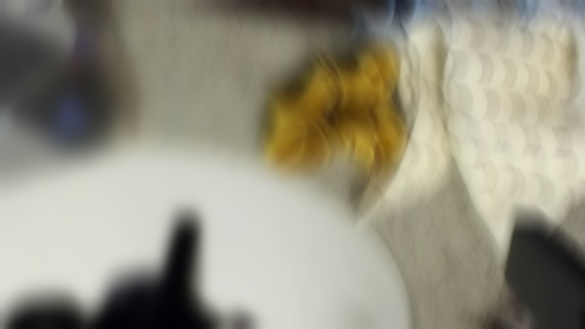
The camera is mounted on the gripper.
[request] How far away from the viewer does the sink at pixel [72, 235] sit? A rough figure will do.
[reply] 393 millimetres.
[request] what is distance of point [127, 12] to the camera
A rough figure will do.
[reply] 353 millimetres.
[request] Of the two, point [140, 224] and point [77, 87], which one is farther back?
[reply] Point [140, 224].
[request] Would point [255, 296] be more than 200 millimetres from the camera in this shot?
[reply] Yes.
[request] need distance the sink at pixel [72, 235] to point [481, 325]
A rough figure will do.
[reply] 332 millimetres.
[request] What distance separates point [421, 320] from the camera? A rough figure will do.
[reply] 463 millimetres.
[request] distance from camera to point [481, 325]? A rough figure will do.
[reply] 475 millimetres.
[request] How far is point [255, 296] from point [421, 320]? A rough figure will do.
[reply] 135 millimetres.
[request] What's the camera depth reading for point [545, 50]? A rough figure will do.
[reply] 385 millimetres.
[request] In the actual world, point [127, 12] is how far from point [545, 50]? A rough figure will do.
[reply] 271 millimetres.
